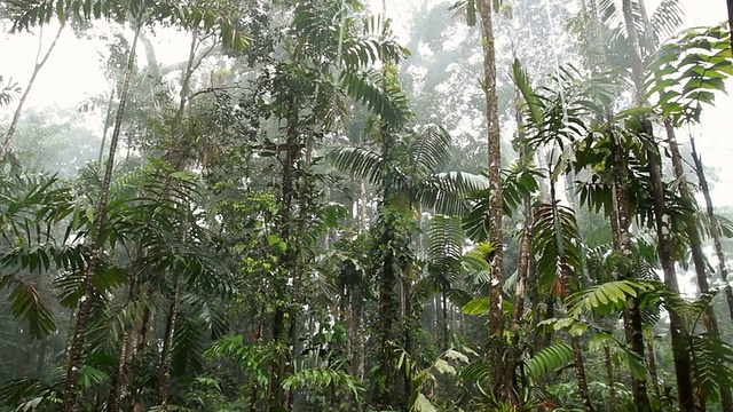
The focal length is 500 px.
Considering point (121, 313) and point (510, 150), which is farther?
point (510, 150)

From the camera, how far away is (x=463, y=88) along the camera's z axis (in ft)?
58.7

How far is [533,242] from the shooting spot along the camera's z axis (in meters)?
4.01

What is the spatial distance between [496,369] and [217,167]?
3838 millimetres

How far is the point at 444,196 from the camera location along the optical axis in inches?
278

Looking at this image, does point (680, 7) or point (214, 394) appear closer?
point (214, 394)

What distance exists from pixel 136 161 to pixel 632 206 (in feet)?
40.8

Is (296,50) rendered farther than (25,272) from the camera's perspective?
No

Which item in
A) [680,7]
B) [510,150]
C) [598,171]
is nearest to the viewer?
[598,171]

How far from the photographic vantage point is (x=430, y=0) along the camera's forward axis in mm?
20141

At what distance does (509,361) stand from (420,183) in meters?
3.72

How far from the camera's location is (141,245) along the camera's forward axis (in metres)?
4.20

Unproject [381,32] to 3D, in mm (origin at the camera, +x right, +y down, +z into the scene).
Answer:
(190, -2130, 6086)

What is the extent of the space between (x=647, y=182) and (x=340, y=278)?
4.18 meters

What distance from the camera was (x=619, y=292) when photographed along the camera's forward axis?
283 centimetres

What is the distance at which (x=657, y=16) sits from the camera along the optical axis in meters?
7.65

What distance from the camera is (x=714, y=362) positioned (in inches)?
131

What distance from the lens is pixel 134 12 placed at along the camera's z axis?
4770mm

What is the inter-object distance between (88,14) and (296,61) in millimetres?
2054

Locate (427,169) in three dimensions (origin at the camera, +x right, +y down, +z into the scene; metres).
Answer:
(0.87, -0.51, 7.06)

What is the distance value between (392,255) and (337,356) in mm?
1508

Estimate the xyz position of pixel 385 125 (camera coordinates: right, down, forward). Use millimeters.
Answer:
(246, -1053, 6465)

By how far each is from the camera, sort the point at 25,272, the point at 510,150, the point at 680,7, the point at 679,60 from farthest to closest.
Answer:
the point at 510,150, the point at 25,272, the point at 680,7, the point at 679,60
